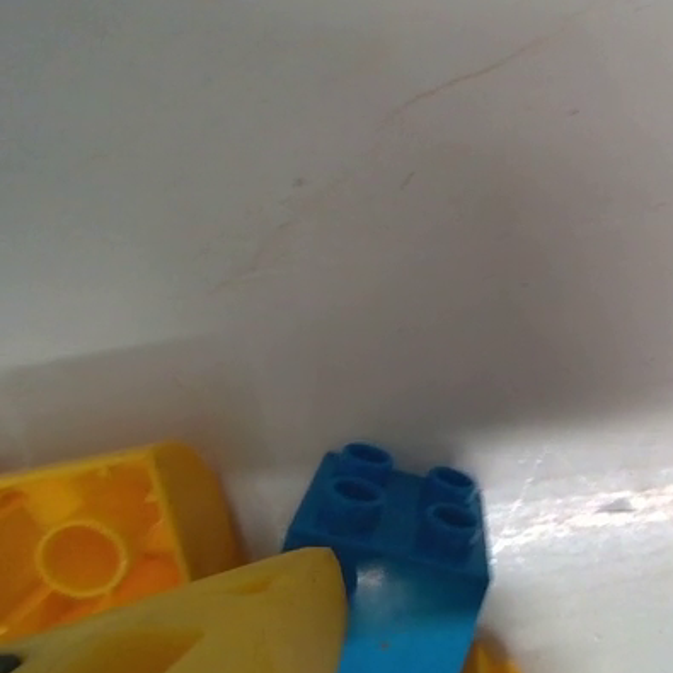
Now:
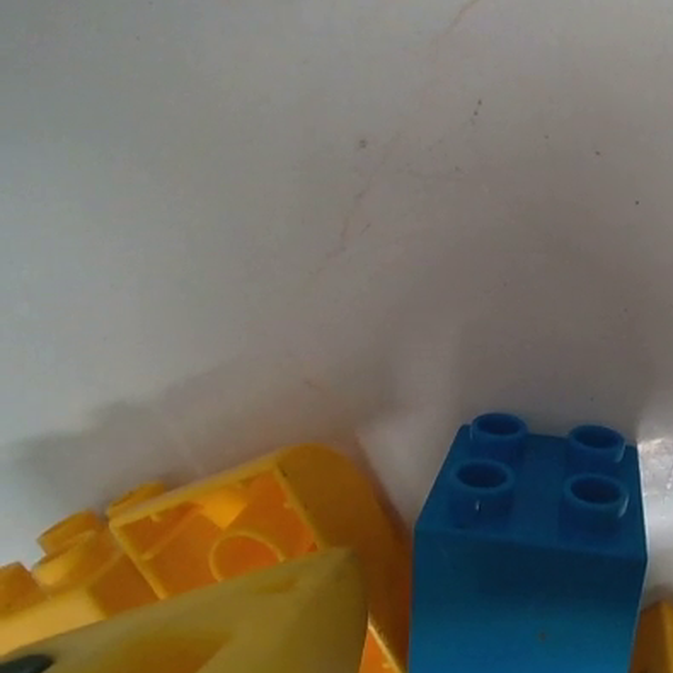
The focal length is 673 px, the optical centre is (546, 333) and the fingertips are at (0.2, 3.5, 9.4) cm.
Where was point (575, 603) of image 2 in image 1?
[423, 611]
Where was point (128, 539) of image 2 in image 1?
out of view
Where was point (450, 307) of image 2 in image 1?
[342, 339]
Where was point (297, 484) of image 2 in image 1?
[166, 478]
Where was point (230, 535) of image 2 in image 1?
[71, 525]
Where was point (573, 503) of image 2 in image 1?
[435, 525]
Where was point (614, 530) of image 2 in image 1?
[465, 553]
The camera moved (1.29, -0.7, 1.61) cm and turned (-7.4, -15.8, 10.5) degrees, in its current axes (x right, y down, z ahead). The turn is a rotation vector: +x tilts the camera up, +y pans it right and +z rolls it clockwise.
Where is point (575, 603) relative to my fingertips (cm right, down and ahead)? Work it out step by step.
Match in image 1: (423, 611)
Lens distortion: small
Corrected for the turn = (423, 611) rotated by (7.4, 15.8, -10.5) degrees = (653, 513)
Disparity in y = 513 - 603 = -90 px
Pixels from centre = 513 - 333 = 180 px
Depth = (focal length · move down - pixels from centre · move ahead) / disparity = (673 · (-0.7) - 180 · 1.61) / (-90) = (-471.1 - 289.8) / (-90) = -760.9 / (-90) = 8.5 cm
Right of the camera = (x - centre x) · depth / focal length = (575 - 546) · 8.5 / 673 = 0.4 cm
Down from the camera = (y - centre y) · depth / focal length = (603 - 333) · 8.5 / 673 = 3.4 cm
From the fingertips = (right, down, depth) - fingertips = (0.4, 3.4, 8.5) - (0.2, 3.5, 9.4) = (0.2, -0.1, -0.9) cm
Between the fingers? yes
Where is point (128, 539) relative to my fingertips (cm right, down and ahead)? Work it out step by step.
Match in image 1: out of view, so can't triangulate
Estimated depth ≈ 10.1 cm
Right of the camera = (x - centre x) · depth / focal length = (128 - 546) · 10.1 / 673 = -6.3 cm
Down from the camera = (y - centre y) · depth / focal length = (539 - 333) · 10.1 / 673 = 3.1 cm
From the fingertips = (right, down, depth) - fingertips = (-6.3, 3.1, 10.1) - (0.2, 3.5, 9.4) = (-6.5, -0.4, 0.7) cm
Between the fingers? no
